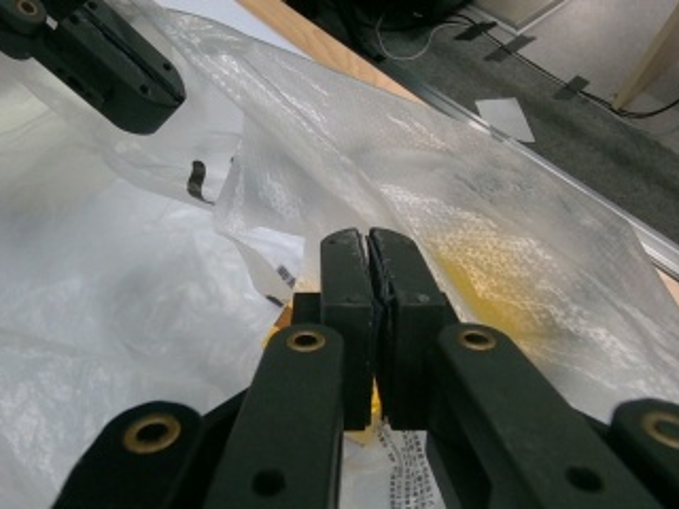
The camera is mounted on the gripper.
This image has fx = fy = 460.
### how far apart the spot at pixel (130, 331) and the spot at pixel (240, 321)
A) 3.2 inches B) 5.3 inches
A

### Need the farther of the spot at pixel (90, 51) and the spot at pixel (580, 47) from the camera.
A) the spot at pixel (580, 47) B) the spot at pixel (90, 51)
A

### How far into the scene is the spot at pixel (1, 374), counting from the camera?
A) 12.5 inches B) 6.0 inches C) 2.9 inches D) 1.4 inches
A

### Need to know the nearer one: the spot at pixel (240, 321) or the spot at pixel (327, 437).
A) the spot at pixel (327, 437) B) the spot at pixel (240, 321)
A

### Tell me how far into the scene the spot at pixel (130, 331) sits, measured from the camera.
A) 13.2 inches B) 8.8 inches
A

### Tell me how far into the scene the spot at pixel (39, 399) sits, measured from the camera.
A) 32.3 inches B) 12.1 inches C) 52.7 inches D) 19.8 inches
B

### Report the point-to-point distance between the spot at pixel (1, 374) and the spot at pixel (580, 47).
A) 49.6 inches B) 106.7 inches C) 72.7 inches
C

